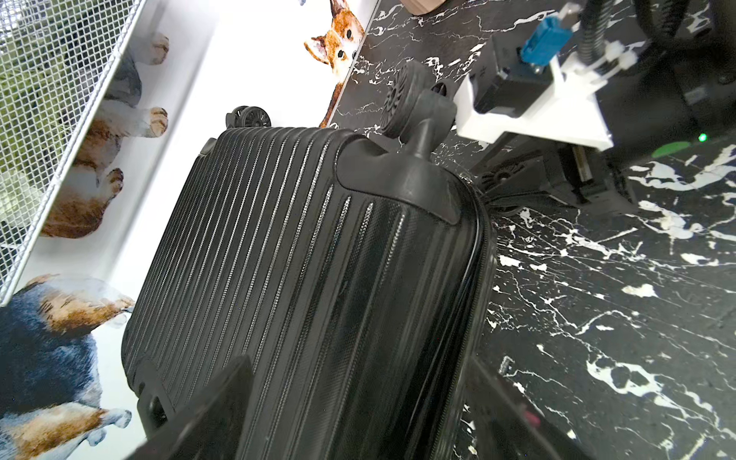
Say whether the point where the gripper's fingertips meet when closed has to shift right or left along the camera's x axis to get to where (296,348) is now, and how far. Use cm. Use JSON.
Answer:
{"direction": "left", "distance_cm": 4.1}

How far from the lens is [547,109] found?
136mm

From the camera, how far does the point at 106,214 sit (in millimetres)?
396

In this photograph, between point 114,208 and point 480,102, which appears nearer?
point 480,102

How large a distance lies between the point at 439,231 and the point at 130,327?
17.59 inches

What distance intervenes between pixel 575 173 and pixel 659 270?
0.140m

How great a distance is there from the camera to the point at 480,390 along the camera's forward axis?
8.5 cm

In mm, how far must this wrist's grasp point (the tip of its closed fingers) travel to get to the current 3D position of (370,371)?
49

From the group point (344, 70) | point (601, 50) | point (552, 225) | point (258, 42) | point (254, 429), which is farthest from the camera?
point (344, 70)

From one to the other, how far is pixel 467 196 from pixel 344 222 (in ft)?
0.252

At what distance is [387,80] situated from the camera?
0.494m

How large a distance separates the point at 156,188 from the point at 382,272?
465mm

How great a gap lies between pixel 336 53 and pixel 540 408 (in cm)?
66.8

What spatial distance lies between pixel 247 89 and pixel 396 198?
1.526ft

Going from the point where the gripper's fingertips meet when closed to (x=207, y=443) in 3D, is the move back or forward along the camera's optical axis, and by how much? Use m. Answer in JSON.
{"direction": "back", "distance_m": 0.029}

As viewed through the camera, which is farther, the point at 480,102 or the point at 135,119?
the point at 135,119

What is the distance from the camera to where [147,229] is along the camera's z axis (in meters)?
0.436

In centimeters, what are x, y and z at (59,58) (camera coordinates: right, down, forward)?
(-30.9, -16.0, 26.3)

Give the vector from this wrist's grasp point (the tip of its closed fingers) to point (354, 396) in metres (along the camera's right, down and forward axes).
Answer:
(-0.004, 0.035, 0.042)

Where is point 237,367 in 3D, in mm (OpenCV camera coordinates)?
(-41, 45, 86)

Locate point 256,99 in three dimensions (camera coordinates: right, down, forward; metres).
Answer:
(-0.200, -0.225, 0.496)

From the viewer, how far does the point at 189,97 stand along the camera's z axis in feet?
1.408

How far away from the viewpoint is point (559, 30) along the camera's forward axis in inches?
4.59

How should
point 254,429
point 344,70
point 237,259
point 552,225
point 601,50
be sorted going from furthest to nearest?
point 344,70 → point 552,225 → point 237,259 → point 254,429 → point 601,50

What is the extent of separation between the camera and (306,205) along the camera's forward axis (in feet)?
0.627

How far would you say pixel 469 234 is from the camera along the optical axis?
0.492ft
